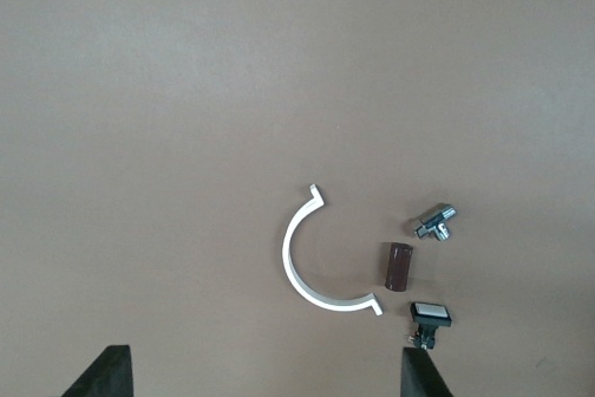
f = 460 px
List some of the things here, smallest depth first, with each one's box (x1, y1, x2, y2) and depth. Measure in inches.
1. black plastic part: [385, 242, 413, 292]; 24.0 in
2. white curved plastic part: [282, 184, 382, 315]; 24.6 in

